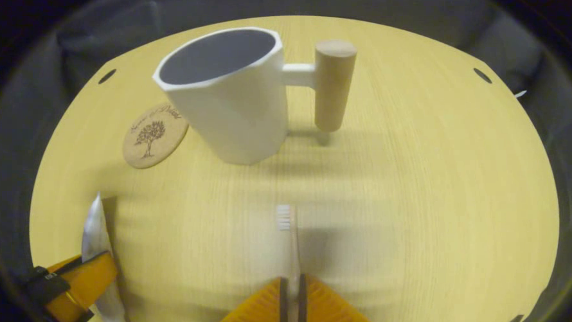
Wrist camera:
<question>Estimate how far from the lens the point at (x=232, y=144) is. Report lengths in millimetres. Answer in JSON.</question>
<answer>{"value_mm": 146}</answer>
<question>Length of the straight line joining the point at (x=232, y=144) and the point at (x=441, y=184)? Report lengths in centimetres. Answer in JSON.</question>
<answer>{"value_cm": 19.5}</answer>
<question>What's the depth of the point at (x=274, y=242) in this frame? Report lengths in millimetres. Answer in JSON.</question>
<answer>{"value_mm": 146}</answer>
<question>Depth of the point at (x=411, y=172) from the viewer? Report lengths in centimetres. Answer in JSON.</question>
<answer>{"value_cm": 16.9}</answer>
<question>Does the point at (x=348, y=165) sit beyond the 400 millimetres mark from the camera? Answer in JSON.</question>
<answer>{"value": false}</answer>
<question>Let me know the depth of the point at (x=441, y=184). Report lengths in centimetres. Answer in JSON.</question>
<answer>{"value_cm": 16.1}</answer>
